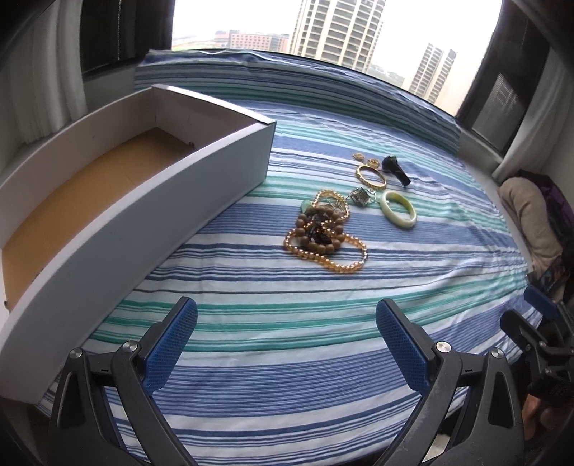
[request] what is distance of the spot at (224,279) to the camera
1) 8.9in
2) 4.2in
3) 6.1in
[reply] 1
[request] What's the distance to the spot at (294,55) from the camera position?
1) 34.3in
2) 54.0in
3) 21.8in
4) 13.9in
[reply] 3
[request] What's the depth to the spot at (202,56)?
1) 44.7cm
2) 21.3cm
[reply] 1
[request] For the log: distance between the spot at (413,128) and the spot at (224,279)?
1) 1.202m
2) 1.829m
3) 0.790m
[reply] 3
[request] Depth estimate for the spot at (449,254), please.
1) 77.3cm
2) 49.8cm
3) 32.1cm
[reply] 3
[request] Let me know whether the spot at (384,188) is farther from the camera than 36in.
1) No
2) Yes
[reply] 1
